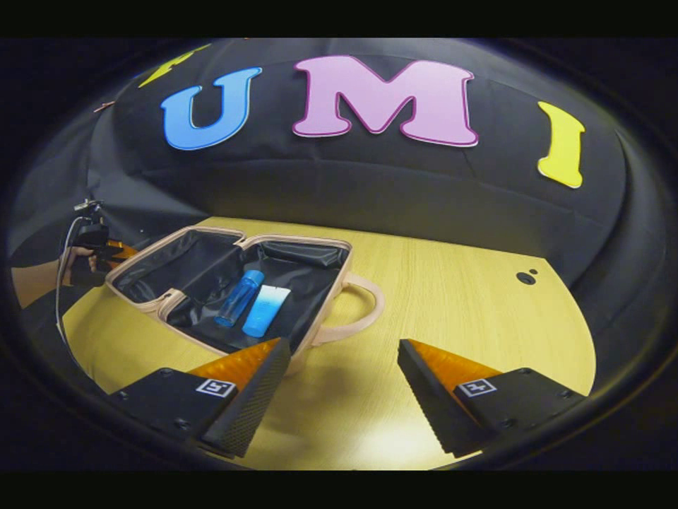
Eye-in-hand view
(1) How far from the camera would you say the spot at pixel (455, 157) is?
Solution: 13.6 inches
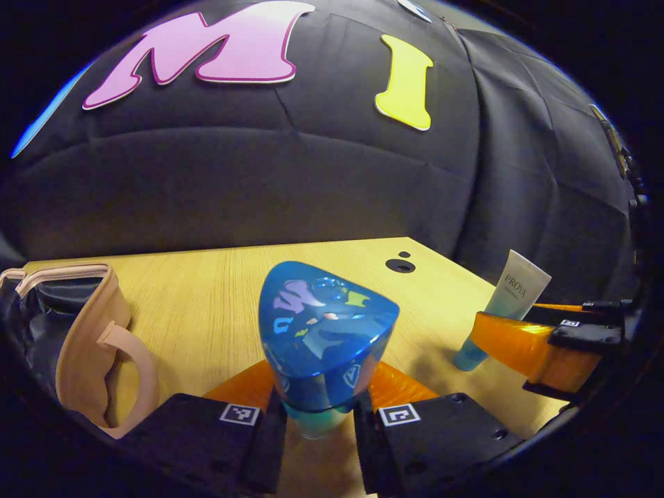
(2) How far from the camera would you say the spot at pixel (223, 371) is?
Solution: 6.2 inches
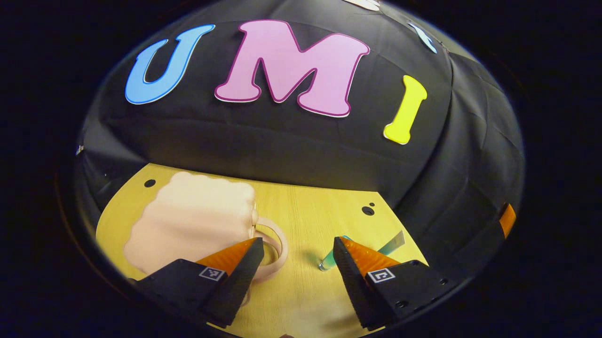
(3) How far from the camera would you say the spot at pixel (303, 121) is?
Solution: 15.6 inches
